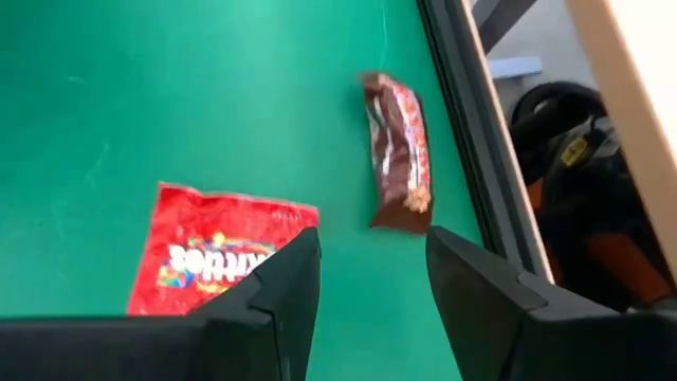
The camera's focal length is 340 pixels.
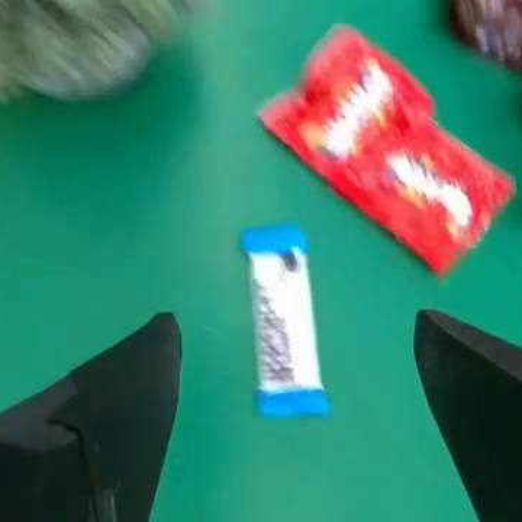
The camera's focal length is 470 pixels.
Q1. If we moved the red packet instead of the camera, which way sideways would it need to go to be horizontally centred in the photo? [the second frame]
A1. left

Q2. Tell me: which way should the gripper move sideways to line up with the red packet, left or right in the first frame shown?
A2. left

